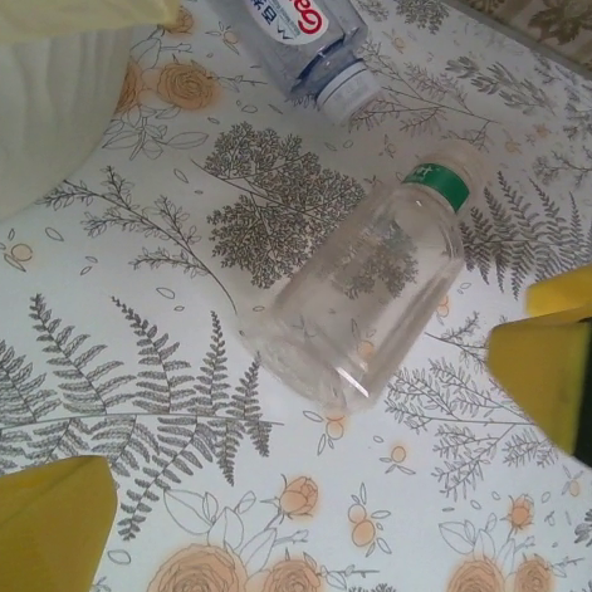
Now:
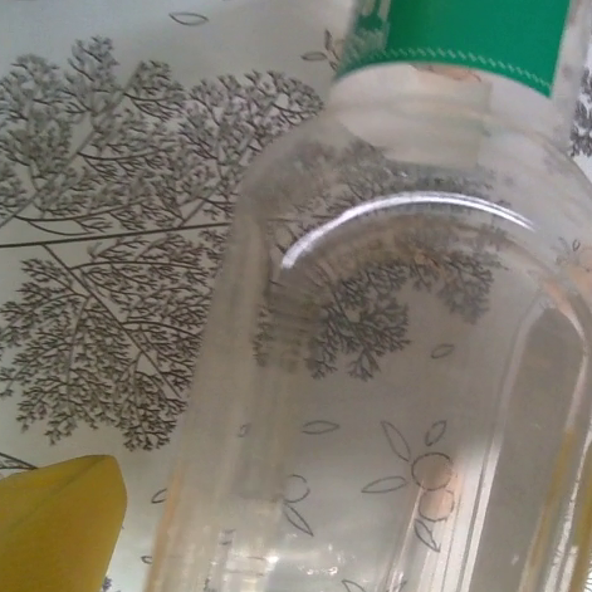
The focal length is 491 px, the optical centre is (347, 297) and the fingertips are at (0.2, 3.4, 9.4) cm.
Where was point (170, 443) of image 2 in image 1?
[270, 288]
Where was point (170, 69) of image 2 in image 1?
[318, 159]
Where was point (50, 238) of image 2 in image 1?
[254, 191]
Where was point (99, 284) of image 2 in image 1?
[265, 217]
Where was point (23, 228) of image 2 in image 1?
[245, 183]
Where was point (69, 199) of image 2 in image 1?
[266, 182]
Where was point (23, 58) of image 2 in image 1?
[269, 129]
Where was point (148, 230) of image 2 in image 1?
[291, 207]
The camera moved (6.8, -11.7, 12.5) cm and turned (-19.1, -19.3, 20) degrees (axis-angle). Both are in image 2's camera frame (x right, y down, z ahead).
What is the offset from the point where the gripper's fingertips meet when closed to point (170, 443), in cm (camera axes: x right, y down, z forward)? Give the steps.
In image 1: (270, 288)
Lens distortion: small
With the camera's turn undone = (270, 288) rotated by (19.1, 19.3, -20) degrees = (407, 118)
Shift in y = 118 - 443 = -325 px
Pixels from centre = 118 - 297 = -179 px
Depth = (focal length × move down - pixels from centre × move ahead) / shift = (491 × (-11.7) - (-179) × 12.5) / (-325) = (-5744.7 - (-2237.5)) / (-325) = -3507.2 / (-325) = 10.8 cm
Right of the camera = (x - centre x) × depth / focal length = (170 - 347) × 10.8 / 491 = -3.9 cm
Down from the camera = (y - centre y) × depth / focal length = (443 - 297) × 10.8 / 491 = 3.2 cm
From the fingertips = (right, down, depth) - fingertips = (-3.9, 3.2, 10.8) - (0.2, 3.4, 9.4) = (-4.1, -0.2, 1.4) cm
Would the fingertips close on that exact spot? maybe
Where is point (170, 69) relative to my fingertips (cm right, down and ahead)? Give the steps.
In image 1: (318, 159)
Lens distortion: small
With the camera's turn undone = (318, 159) rotated by (19.1, 19.3, -20) degrees = (406, -56)
Shift in x = 406 - 170 = 236 px
Pixels from centre = 406 - 347 = 59 px
Depth = (focal length × move right - pixels from centre × move ahead) / shift = (491 × 6.8 - 59 × 12.5) / 236 = (3338.8 - 737.5) / 236 = 2601.3 / 236 = 11.0 cm
Right of the camera = (x - centre x) × depth / focal length = (170 - 347) × 11.0 / 491 = -4.0 cm
Down from the camera = (y - centre y) × depth / focal length = (69 - 297) × 11.0 / 491 = -5.1 cm
From the fingertips = (right, down, depth) - fingertips = (-4.0, -5.1, 11.0) - (0.2, 3.4, 9.4) = (-4.2, -8.5, 1.6) cm
Would the fingertips close on that exact spot? no
